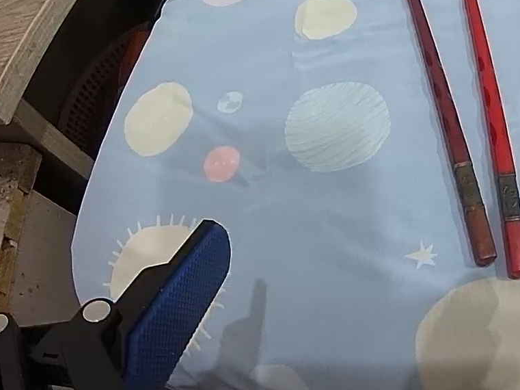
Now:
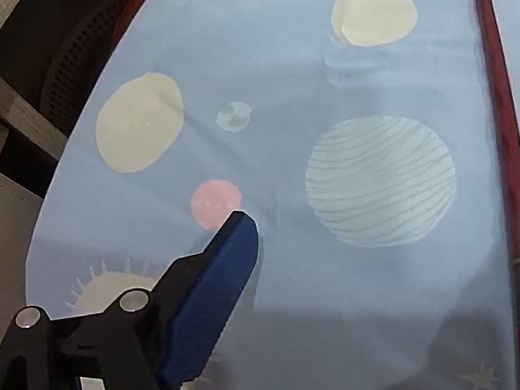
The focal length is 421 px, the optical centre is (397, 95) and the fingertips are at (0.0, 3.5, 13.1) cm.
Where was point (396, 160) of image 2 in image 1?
[347, 110]
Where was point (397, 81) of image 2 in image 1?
[345, 59]
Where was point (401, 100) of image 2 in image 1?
[348, 71]
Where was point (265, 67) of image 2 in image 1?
[249, 65]
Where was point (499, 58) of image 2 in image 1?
[426, 30]
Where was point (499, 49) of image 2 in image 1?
[425, 24]
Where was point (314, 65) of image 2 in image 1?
[284, 58]
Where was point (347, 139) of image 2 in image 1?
[312, 103]
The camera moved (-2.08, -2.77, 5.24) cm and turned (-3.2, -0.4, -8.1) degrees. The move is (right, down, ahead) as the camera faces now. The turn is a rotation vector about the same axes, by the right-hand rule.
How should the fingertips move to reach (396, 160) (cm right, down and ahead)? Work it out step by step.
Match in image 1: (347, 110)
Lens distortion: small
With the camera's turn undone = (347, 110) rotated by (3.2, 0.4, 8.1) degrees = (350, 80)
Parallax in y = 80 - 160 = -80 px
Pixels from centre = 80 - 95 = -15 px
Depth = (focal length * move down - pixels from centre * move ahead) / parallax = (421 * (-2.77) - (-15) * 5.24) / (-80) = (-1166.17 - (-78.6)) / (-80) = -1087.57 / (-80) = 13.6 cm
Right of the camera = (x - centre x) * depth / focal length = (396 - 397) * 13.6 / 421 = 0.0 cm
Down from the camera = (y - centre y) * depth / focal length = (160 - 95) * 13.6 / 421 = 2.1 cm
From the fingertips = (right, down, depth) - fingertips = (0.0, 2.1, 13.6) - (0.0, 3.5, 13.1) = (0.0, -1.4, 0.5) cm
Would closing now pinch that exact spot? maybe
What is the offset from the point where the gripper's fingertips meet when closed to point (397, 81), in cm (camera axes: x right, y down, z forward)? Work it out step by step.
Match in image 1: (345, 59)
Lens distortion: small
With the camera's turn undone = (345, 59) rotated by (3.2, 0.4, 8.1) degrees = (355, 28)
Parallax in y = 28 - 81 = -53 px
Pixels from centre = 28 - 95 = -67 px
Depth = (focal length * move down - pixels from centre * move ahead) / parallax = (421 * (-2.77) - (-67) * 5.24) / (-53) = (-1166.17 - (-351.08)) / (-53) = -815.09 / (-53) = 15.4 cm
Right of the camera = (x - centre x) * depth / focal length = (397 - 397) * 15.4 / 421 = 0.0 cm
Down from the camera = (y - centre y) * depth / focal length = (81 - 95) * 15.4 / 421 = -0.5 cm
From the fingertips = (right, down, depth) - fingertips = (0.0, -0.5, 15.4) - (0.0, 3.5, 13.1) = (0.0, -4.0, 2.3) cm
Would closing now pinch that exact spot? no
